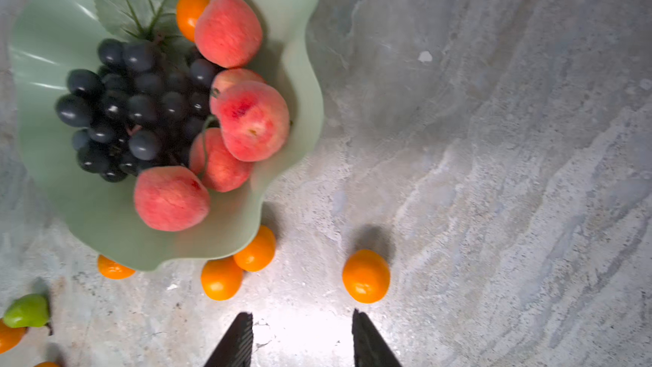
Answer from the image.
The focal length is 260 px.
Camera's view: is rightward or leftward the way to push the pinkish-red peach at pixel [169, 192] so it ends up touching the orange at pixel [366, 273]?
Rightward
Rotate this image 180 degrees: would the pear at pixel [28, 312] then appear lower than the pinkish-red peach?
No
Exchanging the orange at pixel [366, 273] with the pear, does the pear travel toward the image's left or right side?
Right
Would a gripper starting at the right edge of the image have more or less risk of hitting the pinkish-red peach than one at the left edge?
Less
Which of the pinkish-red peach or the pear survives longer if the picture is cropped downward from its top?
The pear
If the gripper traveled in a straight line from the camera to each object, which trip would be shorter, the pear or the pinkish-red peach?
The pinkish-red peach
